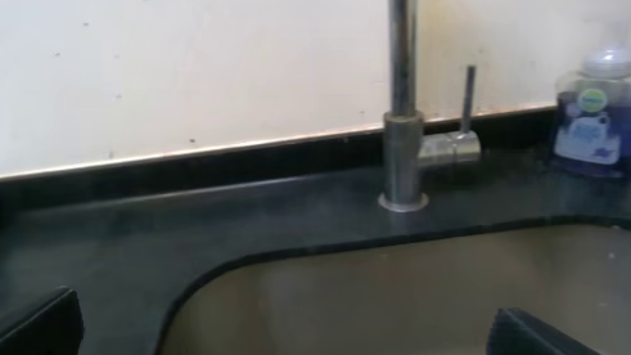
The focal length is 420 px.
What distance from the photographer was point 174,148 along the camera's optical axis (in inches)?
19.17

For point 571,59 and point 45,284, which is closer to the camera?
point 45,284

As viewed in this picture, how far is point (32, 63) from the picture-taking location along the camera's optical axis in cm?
43.1

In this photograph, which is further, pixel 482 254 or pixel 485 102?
pixel 485 102

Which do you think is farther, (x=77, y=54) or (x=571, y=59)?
(x=571, y=59)

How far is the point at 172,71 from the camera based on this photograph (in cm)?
45.2

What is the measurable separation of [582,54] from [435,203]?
10.79 inches

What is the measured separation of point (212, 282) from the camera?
0.360 m

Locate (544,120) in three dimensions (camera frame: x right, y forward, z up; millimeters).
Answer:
(275, 527, 70)

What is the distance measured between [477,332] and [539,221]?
129 mm

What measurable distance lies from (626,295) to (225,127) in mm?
429

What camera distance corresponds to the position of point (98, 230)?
440 mm

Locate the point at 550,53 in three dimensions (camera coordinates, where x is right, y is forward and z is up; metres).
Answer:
(0.276, 0.513, 0.147)

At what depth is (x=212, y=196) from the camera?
48.4cm

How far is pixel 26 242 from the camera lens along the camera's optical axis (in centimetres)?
43.2

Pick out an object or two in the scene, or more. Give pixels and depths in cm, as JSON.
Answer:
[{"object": "soap bottle", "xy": [598, 117], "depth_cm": 44.9}]

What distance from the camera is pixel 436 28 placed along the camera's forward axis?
0.485 m

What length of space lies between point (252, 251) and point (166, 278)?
0.260ft
